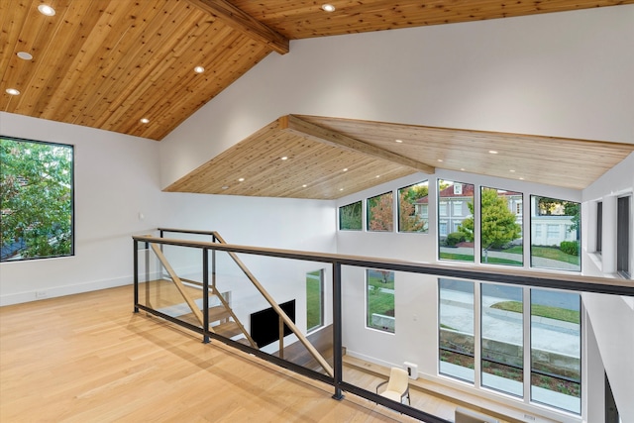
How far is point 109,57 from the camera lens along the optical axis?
4305mm

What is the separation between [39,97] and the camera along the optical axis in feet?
16.1

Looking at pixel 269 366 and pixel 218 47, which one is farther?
pixel 218 47

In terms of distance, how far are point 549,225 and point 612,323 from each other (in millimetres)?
5800

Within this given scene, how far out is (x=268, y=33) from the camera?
4367 mm

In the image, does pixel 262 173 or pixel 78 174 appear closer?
pixel 78 174

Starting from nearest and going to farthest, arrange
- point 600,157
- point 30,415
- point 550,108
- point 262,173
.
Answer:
1. point 30,415
2. point 550,108
3. point 600,157
4. point 262,173

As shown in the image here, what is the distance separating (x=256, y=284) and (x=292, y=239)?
6.47 metres

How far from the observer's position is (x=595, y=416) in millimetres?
6320

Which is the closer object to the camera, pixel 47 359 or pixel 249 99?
pixel 47 359

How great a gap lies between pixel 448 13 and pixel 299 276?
3012 mm

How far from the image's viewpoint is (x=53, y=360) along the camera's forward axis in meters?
3.10

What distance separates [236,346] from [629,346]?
354 cm

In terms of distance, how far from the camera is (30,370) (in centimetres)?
289

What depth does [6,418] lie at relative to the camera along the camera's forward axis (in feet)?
7.18

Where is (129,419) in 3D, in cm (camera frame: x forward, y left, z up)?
(215, 122, -135)

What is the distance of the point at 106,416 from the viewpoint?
2.19m

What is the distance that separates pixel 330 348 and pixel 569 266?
844 centimetres

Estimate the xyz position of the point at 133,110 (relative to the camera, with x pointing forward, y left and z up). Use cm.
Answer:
(571, 316, 174)

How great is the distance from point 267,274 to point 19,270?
4.32m

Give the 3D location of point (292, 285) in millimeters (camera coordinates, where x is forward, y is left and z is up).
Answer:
(3910, 286, -875)

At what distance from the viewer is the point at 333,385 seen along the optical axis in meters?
2.31

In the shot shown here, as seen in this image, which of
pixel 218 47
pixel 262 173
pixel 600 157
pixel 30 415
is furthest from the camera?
pixel 262 173
